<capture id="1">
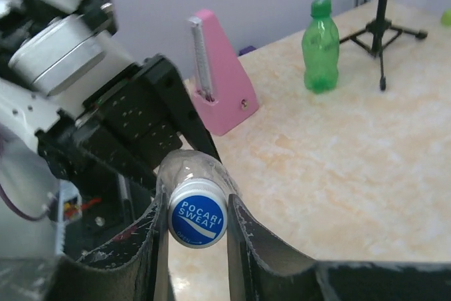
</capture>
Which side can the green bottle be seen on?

right

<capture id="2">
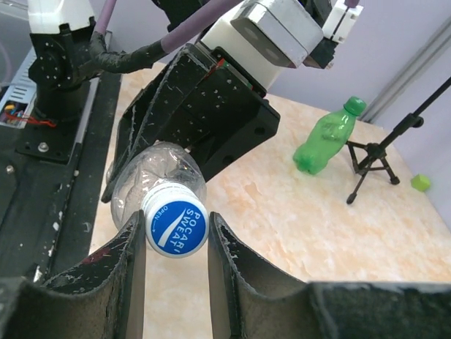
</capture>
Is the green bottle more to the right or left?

right

